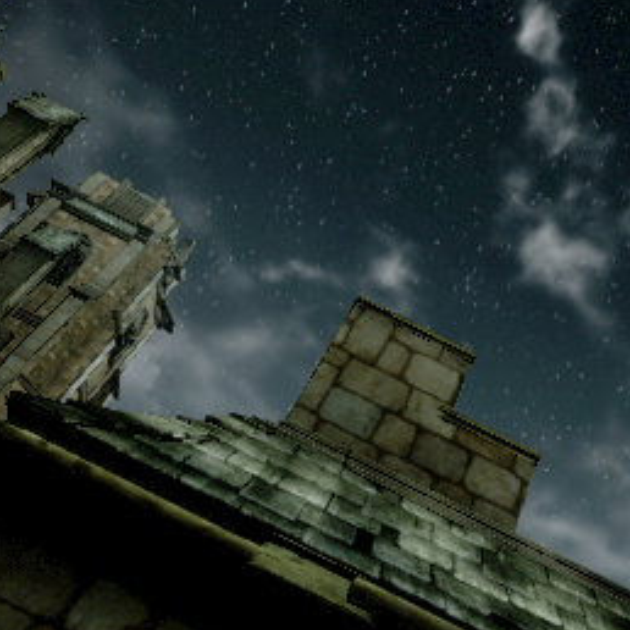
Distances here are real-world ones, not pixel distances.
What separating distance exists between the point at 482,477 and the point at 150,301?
1287 inches

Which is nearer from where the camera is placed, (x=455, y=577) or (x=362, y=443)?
(x=455, y=577)

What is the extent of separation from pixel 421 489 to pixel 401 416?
819 millimetres

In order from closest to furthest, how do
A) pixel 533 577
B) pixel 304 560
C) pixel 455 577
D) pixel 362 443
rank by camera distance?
pixel 304 560, pixel 455 577, pixel 533 577, pixel 362 443

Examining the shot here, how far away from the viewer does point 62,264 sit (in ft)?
104

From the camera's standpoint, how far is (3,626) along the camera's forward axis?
13.3ft

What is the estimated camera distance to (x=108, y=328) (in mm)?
34628

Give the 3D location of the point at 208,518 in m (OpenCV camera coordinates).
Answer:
(-0.59, 1.22, 4.66)

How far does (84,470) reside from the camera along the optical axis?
4404 millimetres

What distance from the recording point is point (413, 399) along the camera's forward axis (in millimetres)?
7284

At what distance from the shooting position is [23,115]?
2645 cm

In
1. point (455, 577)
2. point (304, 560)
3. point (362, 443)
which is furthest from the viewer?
point (362, 443)

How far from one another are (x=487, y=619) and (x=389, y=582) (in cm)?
72

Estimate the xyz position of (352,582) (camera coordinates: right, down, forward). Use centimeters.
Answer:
(23, 148, 421)

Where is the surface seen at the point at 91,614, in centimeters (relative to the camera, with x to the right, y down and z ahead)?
(-113, 158, 417)

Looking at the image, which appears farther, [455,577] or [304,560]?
[455,577]

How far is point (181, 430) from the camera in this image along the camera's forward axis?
5525 mm

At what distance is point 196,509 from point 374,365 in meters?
3.12

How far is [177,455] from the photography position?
5151 millimetres

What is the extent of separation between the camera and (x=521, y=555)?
6.03 m

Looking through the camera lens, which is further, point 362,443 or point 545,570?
point 362,443

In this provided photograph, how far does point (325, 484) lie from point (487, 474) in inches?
73.3

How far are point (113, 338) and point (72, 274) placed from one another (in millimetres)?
3309
